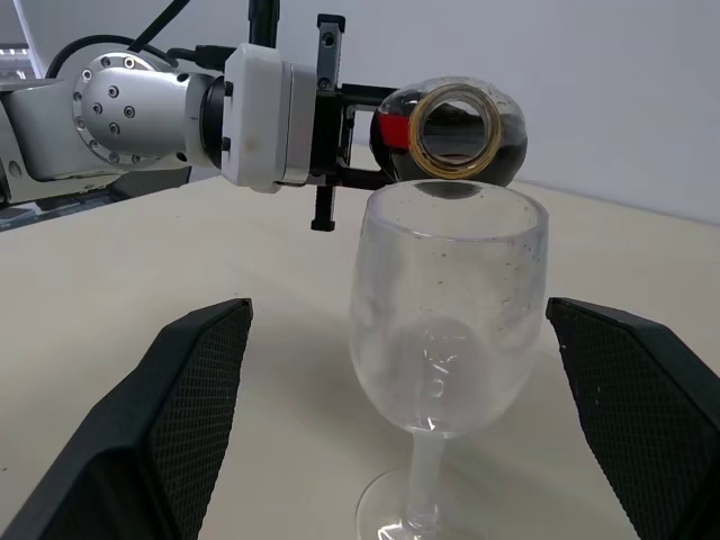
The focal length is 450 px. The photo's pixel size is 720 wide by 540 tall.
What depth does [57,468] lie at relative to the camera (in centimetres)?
5.5

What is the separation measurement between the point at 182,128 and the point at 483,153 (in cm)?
15.2

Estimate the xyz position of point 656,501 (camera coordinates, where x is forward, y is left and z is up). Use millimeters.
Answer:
(66, -45, -35)

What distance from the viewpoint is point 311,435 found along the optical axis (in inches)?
11.28

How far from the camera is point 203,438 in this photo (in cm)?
7.2

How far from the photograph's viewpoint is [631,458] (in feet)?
0.237

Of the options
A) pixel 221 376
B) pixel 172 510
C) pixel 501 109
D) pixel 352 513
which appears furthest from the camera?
pixel 352 513

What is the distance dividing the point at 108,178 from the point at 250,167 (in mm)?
135

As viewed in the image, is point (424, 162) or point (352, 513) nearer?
point (424, 162)

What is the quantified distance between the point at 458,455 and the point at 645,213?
538mm

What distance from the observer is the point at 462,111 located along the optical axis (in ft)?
0.546

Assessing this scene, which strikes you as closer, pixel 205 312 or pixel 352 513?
pixel 205 312

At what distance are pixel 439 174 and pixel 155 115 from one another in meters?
0.151

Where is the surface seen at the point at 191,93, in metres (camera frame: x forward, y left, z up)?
(0.222, 0.083, 0.090)

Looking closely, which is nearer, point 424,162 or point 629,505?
point 629,505

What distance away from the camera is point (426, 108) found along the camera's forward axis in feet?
0.542

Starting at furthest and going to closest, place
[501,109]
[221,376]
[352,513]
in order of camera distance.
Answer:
[352,513] → [501,109] → [221,376]

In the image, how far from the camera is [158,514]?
0.060 metres

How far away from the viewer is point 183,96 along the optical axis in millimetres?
222

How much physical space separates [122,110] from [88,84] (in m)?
0.022

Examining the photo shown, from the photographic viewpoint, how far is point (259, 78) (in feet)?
0.574

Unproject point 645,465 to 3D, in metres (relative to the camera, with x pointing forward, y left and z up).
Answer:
(0.069, -0.046, -0.030)

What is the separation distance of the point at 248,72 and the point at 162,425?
15.1 centimetres
